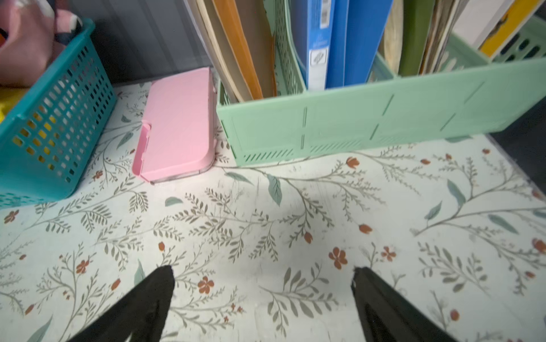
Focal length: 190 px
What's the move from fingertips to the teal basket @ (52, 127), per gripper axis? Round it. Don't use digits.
nine inches to the left, one inch up, six inches forward

